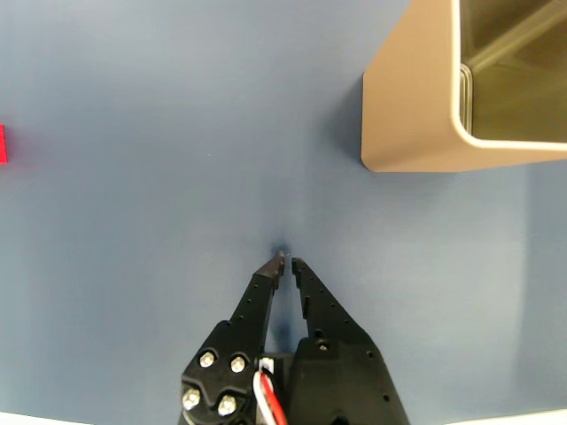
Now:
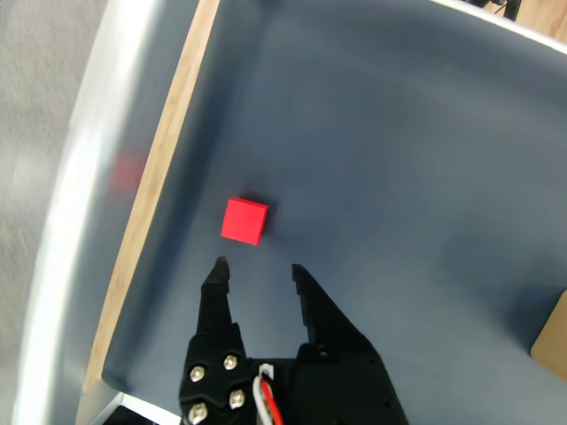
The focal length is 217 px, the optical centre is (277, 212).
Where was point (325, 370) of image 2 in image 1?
on the gripper
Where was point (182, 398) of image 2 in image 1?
on the gripper
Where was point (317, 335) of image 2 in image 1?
on the gripper
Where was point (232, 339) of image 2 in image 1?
on the gripper
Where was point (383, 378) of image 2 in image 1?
on the gripper
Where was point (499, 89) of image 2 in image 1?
out of view
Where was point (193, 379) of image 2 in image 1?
on the gripper
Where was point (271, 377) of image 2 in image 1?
on the gripper
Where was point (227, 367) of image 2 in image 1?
on the gripper
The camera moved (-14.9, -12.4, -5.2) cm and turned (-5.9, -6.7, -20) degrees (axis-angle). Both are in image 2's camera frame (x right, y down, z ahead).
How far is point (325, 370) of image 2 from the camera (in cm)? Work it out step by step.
In image 1: it moves with the camera, so can't triangulate
Depth by eye ≈ 7.5 cm
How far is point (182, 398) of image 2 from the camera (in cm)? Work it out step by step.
In image 1: it moves with the camera, so can't triangulate
Depth by eye ≈ 7.0 cm
